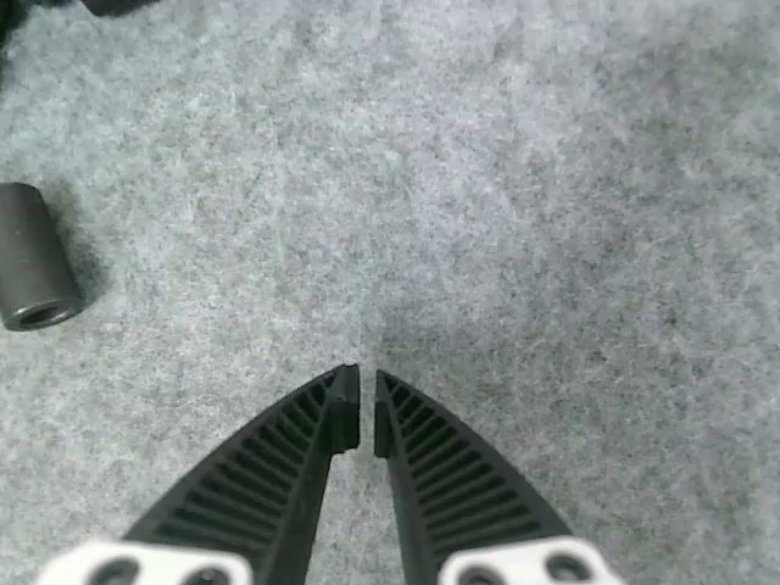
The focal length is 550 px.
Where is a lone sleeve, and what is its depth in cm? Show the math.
Position in the image: (37, 274)
Endpoints: (41, 195), (41, 328)
Size in the image = 328 − 195 = 133 px
Real size ≈ 3.5 cm
Depth = focal length × real size ÷ size in the image = 550 × 3.5 ÷ 133 = 14.5 cm
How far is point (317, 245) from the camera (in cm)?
14.2
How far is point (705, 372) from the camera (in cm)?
13.4
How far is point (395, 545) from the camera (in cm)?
13.3
